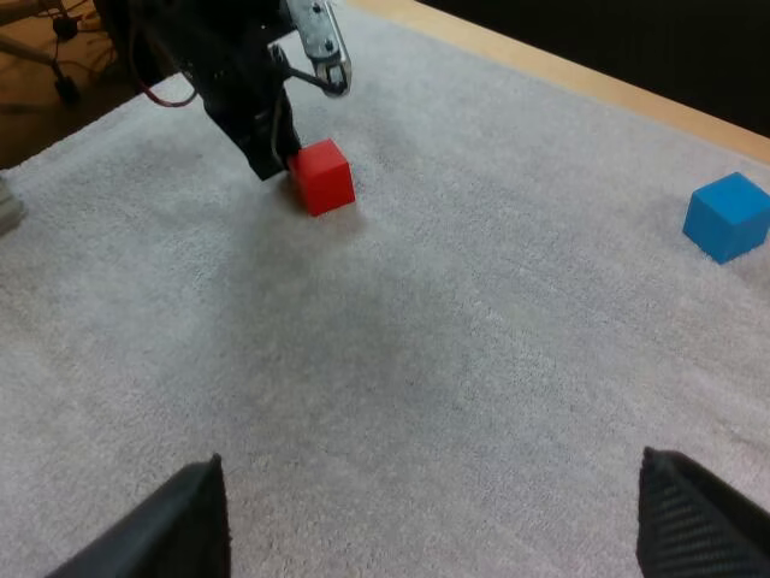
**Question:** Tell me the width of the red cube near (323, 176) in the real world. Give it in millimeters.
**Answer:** The real width of the red cube near (323, 176) is roughly 45 mm.

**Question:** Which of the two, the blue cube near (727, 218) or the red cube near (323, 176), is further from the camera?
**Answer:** Looking at the blue cube near (727, 218) and the red cube near (323, 176), the one further back is the red cube.

